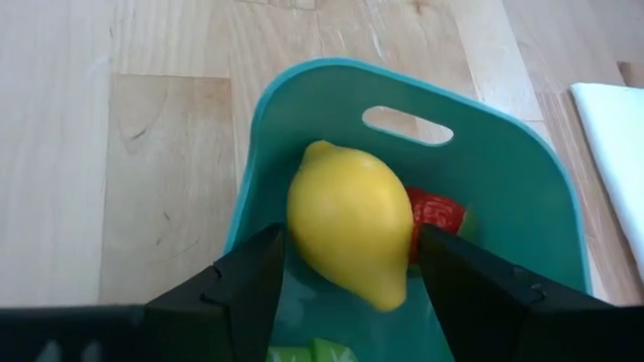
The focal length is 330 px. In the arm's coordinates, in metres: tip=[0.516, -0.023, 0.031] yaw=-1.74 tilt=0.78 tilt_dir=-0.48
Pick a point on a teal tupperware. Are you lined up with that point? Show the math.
Teal tupperware: at (503, 171)
Where the gripper would land if it went straight down: (354, 241)
Gap right in the picture ≈ 0.050 m
Gap up in the picture ≈ 0.024 m
Picture right, in the arm's axes = (cos(yaw), sin(yaw)) = (cos(-1.74), sin(-1.74)) = (-0.168, -0.986)
Picture up, in the arm's axes = (-sin(yaw), cos(yaw)) = (0.986, -0.168)
Move = gap right × picture right + gap up × picture up = 0.050 × (-0.168, -0.986) + 0.024 × (0.986, -0.168) = (0.015, -0.053) m
Target = tip + move = (0.516, -0.023) + (0.015, -0.053) = (0.531, -0.076) m
Length of the move = √(0.015² + (-0.053)²) = 0.055 m
Lined up (within 0.02 m)? 0.055 ≥ 0.02, so no
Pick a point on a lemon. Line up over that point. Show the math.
Lemon: at (350, 236)
Where the gripper would land if it went straight down: (354, 241)
Gap right in the picture ≈ -0.005 m
Gap up in the picture ≈ 0.000 m
Picture right, in the arm's axes = (cos(yaw), sin(yaw)) = (cos(-1.74), sin(-1.74)) = (-0.168, -0.986)
Picture up, in the arm's axes = (-sin(yaw), cos(yaw)) = (0.986, -0.168)
Move = gap right × picture right + gap up × picture up = -0.005 × (-0.168, -0.986) + 0.000 × (0.986, -0.168) = (0.001, 0.005) m
Target = tip + move = (0.516, -0.023) + (0.001, 0.005) = (0.517, -0.018) m
Length of the move = √(0.001² + 0.005²) = 0.005 m
Lined up already (within 0.02 m)? 0.005 < 0.02, so yes
